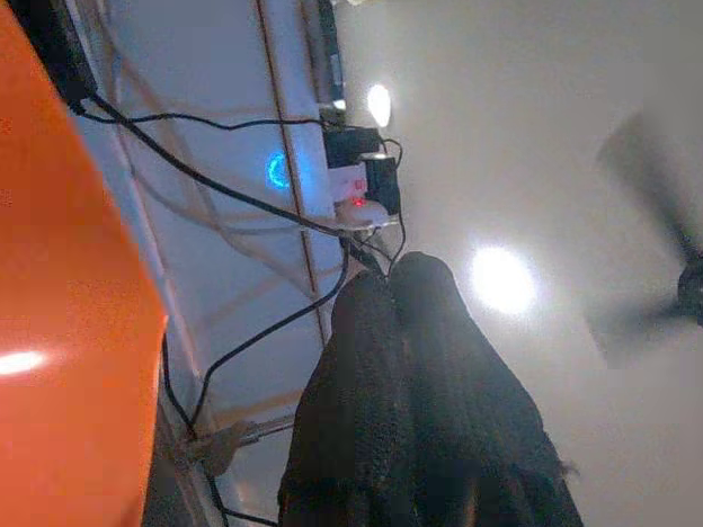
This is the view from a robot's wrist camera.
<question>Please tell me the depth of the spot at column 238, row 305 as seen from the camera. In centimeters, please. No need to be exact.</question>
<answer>53 centimeters</answer>
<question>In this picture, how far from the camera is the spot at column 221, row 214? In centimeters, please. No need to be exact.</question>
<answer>49 centimeters</answer>
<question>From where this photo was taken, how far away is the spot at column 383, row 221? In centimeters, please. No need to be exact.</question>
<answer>53 centimeters</answer>
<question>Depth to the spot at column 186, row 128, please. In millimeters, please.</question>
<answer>441 millimeters</answer>
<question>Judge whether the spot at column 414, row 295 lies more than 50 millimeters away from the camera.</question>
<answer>yes</answer>
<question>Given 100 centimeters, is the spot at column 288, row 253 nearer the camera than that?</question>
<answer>yes</answer>
